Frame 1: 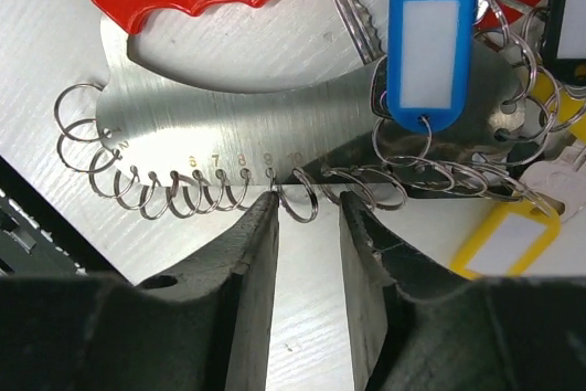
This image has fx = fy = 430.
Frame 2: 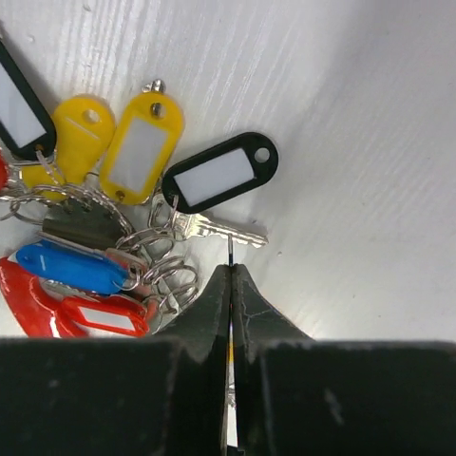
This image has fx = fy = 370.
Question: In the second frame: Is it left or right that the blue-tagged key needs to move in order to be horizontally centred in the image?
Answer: Right

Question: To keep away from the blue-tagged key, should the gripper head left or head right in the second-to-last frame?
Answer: Left

